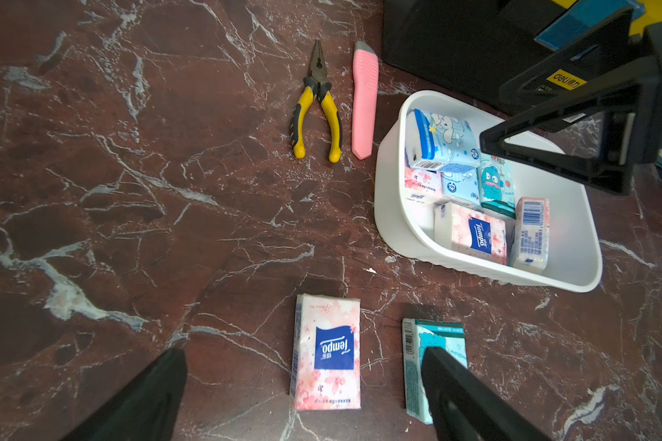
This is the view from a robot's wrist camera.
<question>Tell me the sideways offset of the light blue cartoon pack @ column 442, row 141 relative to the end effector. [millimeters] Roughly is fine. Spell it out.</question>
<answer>right by one hundred thirty-eight millimetres</answer>
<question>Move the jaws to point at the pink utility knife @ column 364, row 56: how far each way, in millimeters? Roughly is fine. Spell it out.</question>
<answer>right by seventy-nine millimetres, up by one hundred fourteen millimetres</answer>
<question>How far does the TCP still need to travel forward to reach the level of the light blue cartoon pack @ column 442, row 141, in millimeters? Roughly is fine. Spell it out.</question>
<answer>one hundred ninety-one millimetres</answer>
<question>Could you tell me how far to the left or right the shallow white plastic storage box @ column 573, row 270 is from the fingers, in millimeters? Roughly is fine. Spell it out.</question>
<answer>right by two hundred ninety-one millimetres</answer>
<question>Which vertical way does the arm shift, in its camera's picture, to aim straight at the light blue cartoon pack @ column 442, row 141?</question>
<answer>up</answer>
